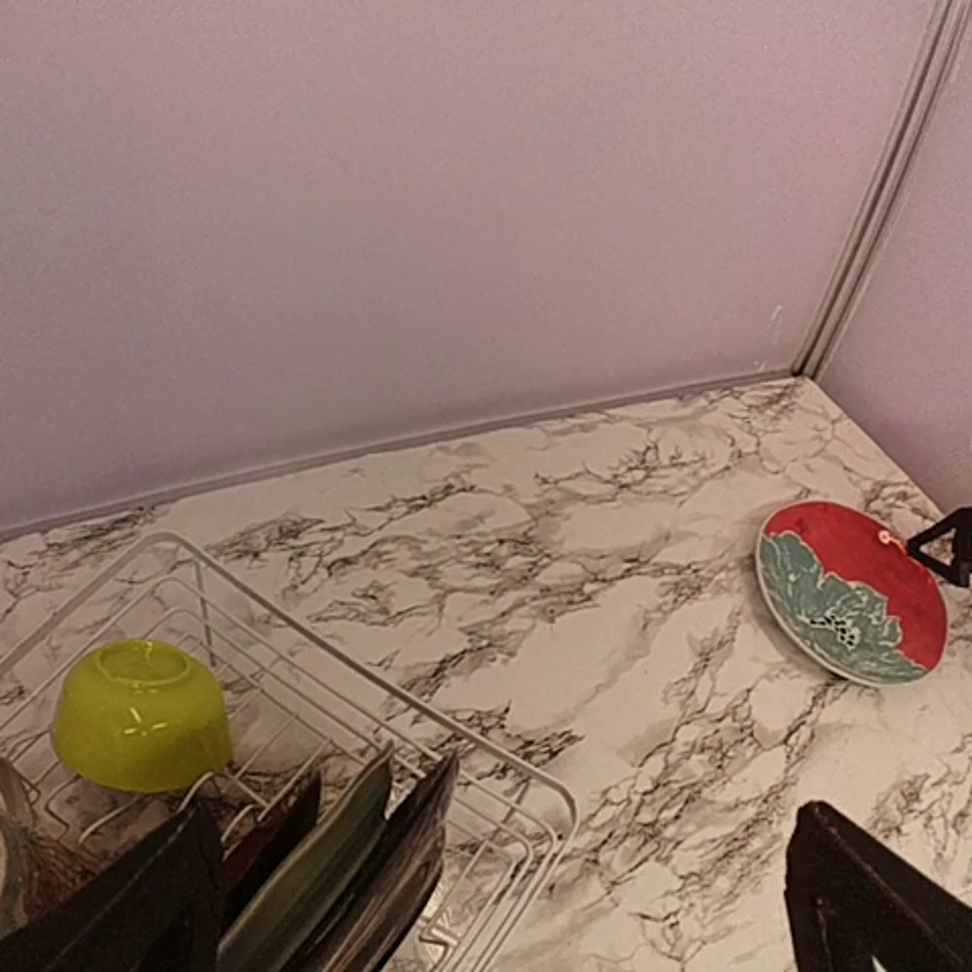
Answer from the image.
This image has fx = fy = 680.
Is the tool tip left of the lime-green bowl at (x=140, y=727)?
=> No.
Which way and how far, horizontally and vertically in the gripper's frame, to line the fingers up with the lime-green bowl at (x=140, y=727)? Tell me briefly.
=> Move the gripper 189 millimeters left and 153 millimeters down.
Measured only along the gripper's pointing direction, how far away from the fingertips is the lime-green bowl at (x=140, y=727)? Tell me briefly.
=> Around 172 millimeters forward.
